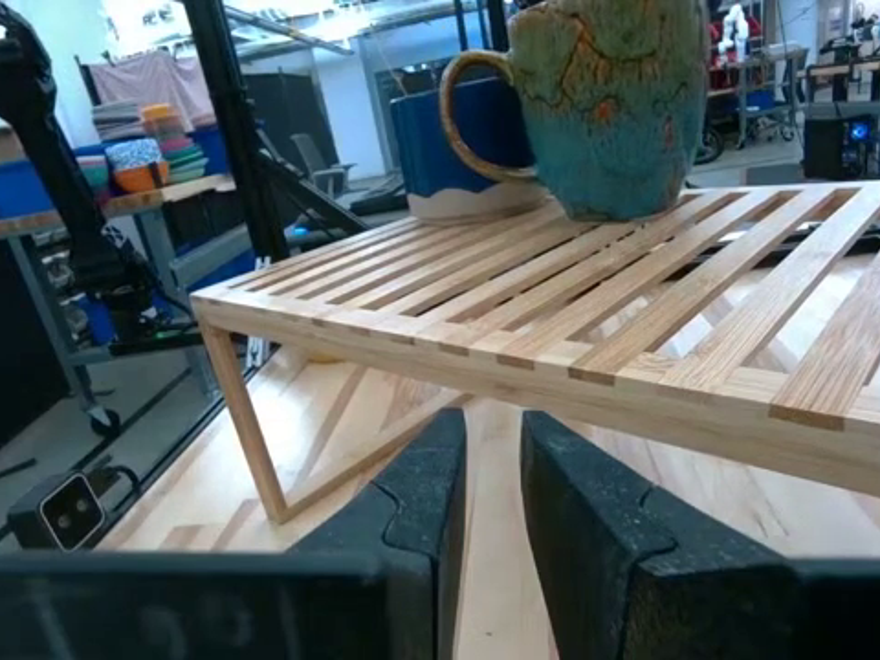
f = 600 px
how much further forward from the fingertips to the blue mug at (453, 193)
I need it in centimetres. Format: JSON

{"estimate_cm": 32.5}

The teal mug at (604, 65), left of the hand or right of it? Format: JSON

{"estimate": "right"}

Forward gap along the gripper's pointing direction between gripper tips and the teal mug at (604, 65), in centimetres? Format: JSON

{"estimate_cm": 23.3}

